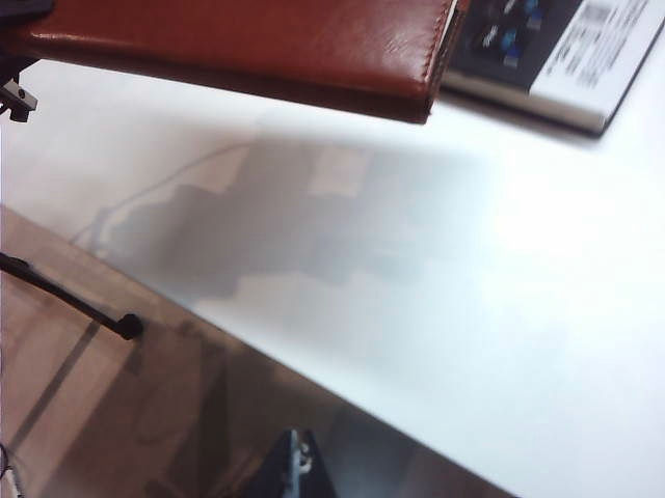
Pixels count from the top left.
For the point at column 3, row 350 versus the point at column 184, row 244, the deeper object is the point at column 3, row 350.
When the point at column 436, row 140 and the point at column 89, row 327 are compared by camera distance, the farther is the point at column 89, row 327.
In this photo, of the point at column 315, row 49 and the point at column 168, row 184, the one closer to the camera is the point at column 315, row 49.
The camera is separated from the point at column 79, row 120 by 17.9 in.
